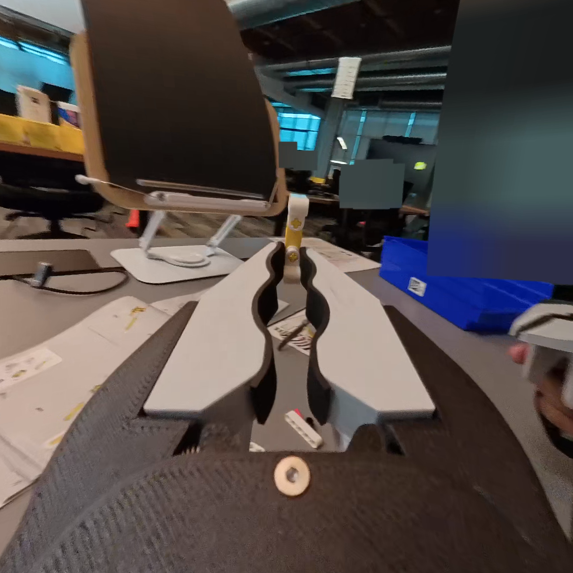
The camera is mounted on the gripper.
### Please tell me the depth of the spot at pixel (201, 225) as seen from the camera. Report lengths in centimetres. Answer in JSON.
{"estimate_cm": 376.3}

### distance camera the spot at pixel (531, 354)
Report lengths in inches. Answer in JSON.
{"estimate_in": 8.1}

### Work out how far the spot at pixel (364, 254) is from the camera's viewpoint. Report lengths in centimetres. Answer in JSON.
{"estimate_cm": 276.0}

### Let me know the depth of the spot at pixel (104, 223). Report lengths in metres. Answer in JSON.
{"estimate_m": 3.032}

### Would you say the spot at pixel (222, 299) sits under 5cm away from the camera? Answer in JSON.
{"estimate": false}

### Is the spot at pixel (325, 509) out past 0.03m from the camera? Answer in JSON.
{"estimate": true}

